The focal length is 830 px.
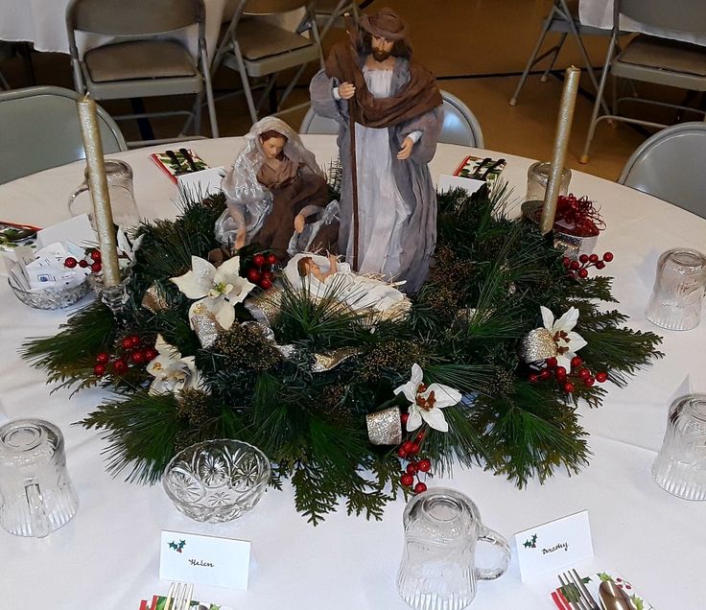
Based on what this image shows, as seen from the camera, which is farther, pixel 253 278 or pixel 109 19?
pixel 109 19

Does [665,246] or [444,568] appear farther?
[665,246]

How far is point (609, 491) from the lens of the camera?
3.42 feet

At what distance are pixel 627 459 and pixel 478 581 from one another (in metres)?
0.30

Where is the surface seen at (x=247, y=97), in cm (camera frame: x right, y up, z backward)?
(-40, 78, -315)

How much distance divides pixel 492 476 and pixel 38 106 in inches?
55.3

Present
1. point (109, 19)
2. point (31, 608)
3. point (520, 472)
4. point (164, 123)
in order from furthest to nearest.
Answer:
point (164, 123)
point (109, 19)
point (520, 472)
point (31, 608)

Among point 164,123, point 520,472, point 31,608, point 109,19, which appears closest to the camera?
point 31,608

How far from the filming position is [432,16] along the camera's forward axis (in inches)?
200

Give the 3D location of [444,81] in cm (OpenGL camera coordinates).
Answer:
(46, 113, -421)

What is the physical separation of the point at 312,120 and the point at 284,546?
4.37ft

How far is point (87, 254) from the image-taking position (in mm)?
1318

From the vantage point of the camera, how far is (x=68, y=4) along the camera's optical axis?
8.42 ft

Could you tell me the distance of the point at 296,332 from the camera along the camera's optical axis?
3.64 feet

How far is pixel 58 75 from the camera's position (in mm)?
3980

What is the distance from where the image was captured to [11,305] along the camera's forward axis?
133 centimetres

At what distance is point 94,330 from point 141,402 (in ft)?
0.65

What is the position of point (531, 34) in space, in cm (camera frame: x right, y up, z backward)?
(105, 159, -489)

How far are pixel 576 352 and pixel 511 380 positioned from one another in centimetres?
15

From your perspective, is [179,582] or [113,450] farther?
[113,450]

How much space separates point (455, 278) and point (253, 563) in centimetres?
52

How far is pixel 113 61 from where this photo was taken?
9.07 feet

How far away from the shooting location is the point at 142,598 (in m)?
0.88
